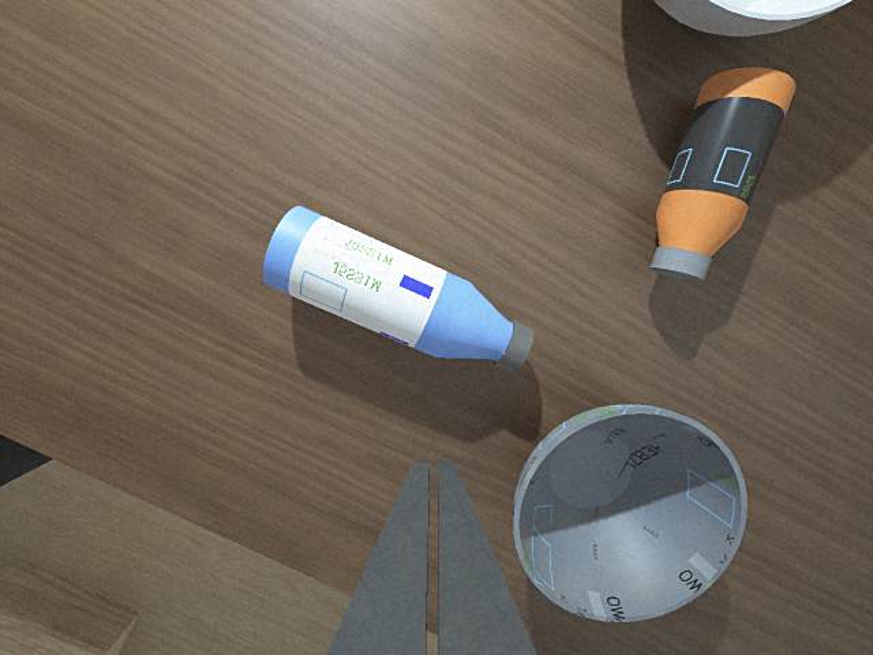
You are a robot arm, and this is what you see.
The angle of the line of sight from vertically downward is 9 degrees.
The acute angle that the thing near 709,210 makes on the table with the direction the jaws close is 74 degrees.
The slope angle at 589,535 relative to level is 48 degrees.
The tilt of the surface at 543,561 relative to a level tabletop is 66 degrees.
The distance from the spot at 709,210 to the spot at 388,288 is 18.3 centimetres.
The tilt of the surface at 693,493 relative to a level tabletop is 58 degrees.
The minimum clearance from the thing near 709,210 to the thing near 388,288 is 8.3 centimetres.
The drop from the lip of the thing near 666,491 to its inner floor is 5.5 centimetres.
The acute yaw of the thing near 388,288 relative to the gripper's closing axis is 23 degrees.
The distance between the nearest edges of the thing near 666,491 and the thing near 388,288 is 4.0 centimetres.
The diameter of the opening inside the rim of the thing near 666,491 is 12.9 centimetres.
